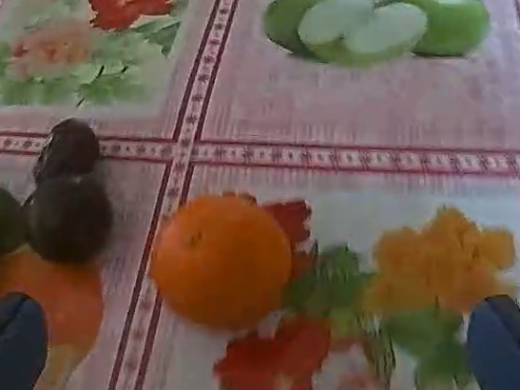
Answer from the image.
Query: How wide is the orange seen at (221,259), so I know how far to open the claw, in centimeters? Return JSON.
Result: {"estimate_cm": 3.5}
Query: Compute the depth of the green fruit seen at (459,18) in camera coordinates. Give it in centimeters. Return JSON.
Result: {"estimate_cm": 20.8}
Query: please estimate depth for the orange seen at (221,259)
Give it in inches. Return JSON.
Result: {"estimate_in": 5.4}
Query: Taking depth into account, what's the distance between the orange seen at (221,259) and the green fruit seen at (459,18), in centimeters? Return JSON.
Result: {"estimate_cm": 13.4}
